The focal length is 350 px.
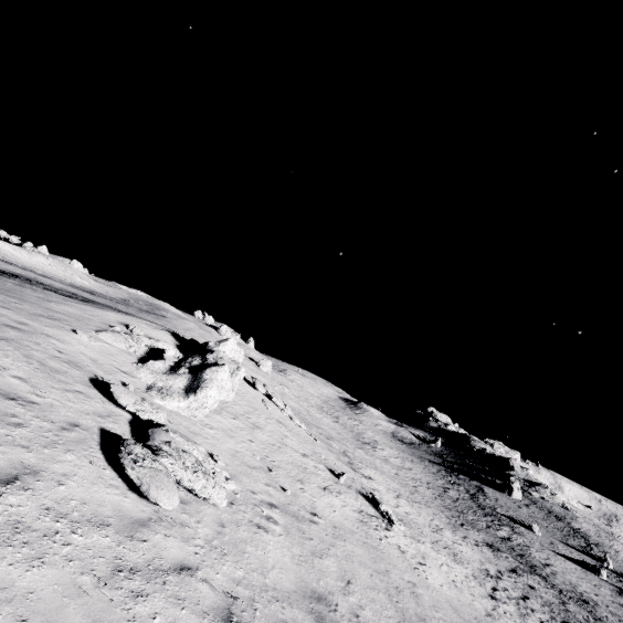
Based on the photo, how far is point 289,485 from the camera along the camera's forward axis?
15193 mm

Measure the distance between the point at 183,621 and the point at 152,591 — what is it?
63 centimetres

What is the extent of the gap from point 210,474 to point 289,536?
349 centimetres

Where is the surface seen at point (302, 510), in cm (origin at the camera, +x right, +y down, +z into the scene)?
(-40, 783, 1343)

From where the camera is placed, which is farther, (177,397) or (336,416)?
(336,416)

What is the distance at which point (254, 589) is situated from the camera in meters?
6.93

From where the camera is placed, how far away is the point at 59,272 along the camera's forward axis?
138ft

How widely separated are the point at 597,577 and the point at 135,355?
56198 mm

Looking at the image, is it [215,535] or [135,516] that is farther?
[215,535]

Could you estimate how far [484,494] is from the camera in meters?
60.1

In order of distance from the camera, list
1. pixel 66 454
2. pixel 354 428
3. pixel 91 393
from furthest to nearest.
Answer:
pixel 354 428
pixel 91 393
pixel 66 454

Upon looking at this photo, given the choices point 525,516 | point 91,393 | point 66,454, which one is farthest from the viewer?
point 525,516

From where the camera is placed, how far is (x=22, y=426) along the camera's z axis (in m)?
6.65

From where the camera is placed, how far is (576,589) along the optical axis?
31999mm

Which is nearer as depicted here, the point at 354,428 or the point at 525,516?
the point at 525,516

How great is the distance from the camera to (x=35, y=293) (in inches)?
674

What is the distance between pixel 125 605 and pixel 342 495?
15.6m

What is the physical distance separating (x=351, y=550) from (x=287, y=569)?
539cm

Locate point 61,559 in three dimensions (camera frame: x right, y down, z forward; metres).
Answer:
(-3.45, 3.43, 4.56)

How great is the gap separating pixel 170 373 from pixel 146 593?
34.7 feet

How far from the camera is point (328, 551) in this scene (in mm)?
11390

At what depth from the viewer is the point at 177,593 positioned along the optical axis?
5.39 metres

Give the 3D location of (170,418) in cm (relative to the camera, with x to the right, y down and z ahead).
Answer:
(-520, 397, 1258)
